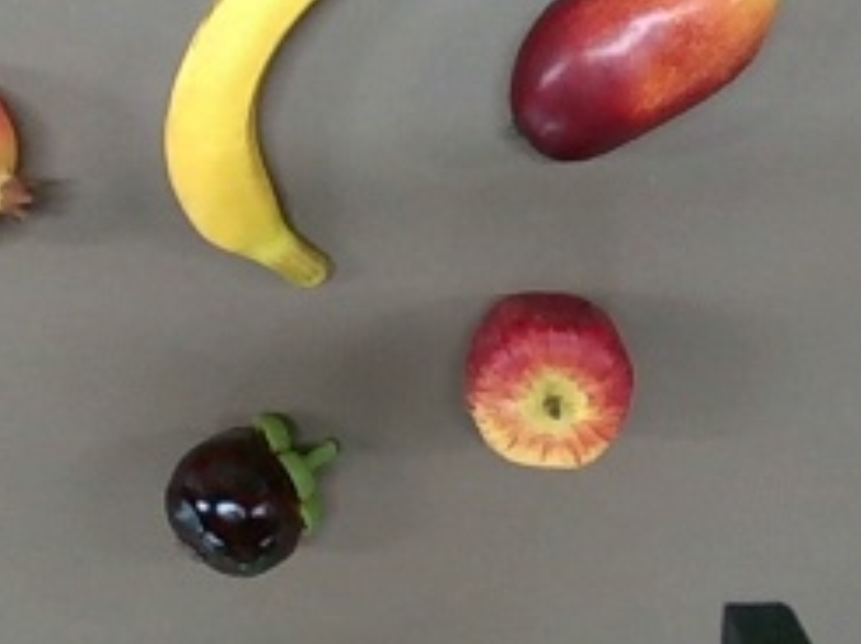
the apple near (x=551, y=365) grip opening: 6.7 cm.
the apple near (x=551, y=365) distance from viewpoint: 54.1 cm.
